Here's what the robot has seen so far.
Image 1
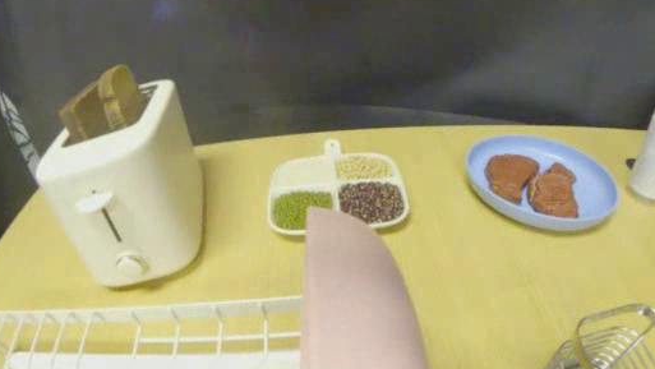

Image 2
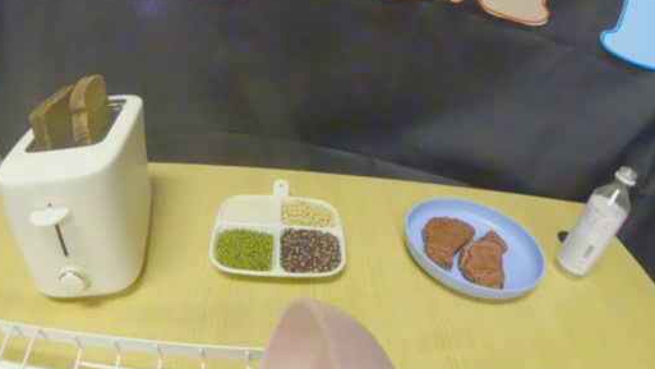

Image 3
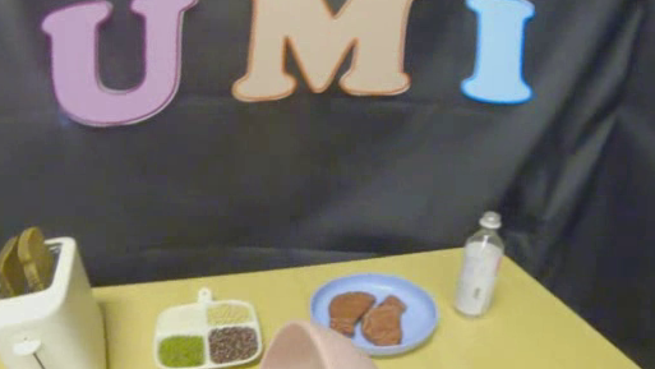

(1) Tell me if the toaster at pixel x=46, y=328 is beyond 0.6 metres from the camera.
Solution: No.
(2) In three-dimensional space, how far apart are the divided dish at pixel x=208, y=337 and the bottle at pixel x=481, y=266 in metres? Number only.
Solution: 0.449
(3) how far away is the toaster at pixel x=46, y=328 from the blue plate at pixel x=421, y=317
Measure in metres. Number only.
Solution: 0.558
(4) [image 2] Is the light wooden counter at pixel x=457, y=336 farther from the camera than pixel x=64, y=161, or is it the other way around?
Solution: light wooden counter at pixel x=457, y=336
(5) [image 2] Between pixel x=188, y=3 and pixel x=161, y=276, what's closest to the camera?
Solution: pixel x=161, y=276
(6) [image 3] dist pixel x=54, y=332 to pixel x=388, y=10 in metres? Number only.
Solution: 0.872
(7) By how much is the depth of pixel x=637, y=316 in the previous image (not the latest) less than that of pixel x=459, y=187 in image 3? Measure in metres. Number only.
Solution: 0.508
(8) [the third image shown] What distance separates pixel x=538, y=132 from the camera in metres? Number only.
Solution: 0.947
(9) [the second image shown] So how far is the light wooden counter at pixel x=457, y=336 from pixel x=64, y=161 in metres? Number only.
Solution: 0.450
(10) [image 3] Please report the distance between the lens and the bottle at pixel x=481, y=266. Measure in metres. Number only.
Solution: 0.623
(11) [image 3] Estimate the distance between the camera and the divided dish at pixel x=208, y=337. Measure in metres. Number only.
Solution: 0.570
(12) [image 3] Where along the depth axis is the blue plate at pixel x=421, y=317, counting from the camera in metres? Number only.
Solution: 0.632
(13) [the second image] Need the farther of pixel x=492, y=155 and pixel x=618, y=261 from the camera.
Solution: pixel x=492, y=155
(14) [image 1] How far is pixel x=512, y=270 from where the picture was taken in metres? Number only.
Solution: 0.391
